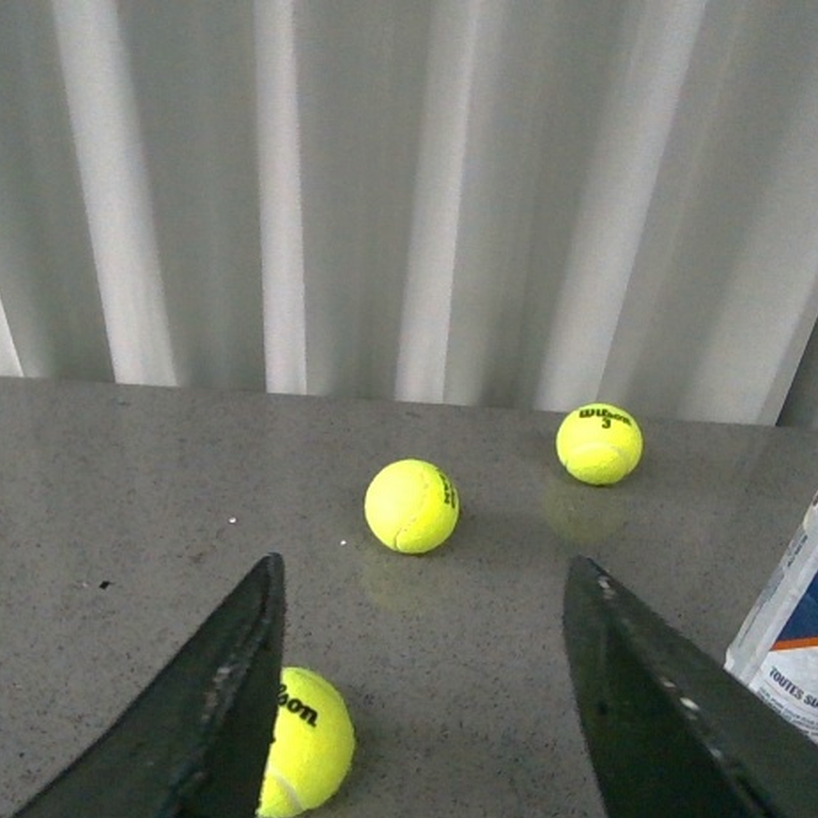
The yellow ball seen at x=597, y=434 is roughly 6.8cm across.
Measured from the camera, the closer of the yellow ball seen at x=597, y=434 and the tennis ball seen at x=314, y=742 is the tennis ball.
